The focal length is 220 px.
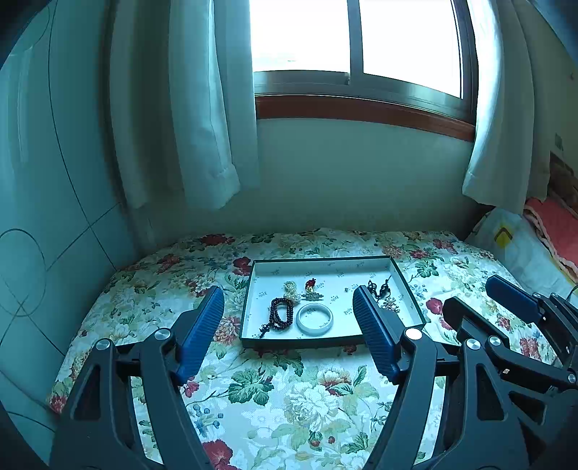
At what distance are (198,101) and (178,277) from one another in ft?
1.363

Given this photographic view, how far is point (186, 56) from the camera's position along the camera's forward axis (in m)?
0.316

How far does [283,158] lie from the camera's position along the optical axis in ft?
2.132

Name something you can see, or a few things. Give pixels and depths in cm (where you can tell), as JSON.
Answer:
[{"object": "bright window", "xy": [358, 40]}, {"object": "floral bedspread", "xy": [289, 398], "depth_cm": 26.6}, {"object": "plain wall", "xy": [361, 174], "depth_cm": 67.8}]

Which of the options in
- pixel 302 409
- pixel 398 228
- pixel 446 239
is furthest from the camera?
pixel 398 228

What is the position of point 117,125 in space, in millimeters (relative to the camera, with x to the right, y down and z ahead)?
(-471, -297, 422)

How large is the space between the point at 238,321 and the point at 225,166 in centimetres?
34.6

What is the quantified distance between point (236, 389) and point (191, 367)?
0.285 m

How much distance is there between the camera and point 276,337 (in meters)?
0.366

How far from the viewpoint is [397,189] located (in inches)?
27.66

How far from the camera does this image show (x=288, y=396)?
0.884 ft

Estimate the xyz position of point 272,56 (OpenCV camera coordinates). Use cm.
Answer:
(-5.5, -61.8, 59.7)

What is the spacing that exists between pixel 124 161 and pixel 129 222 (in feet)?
0.968

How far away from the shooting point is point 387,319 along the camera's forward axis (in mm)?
82

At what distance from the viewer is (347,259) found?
506 millimetres

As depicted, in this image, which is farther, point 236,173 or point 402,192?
point 402,192

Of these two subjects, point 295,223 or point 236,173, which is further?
point 295,223

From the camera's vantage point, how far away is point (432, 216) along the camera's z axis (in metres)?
0.754
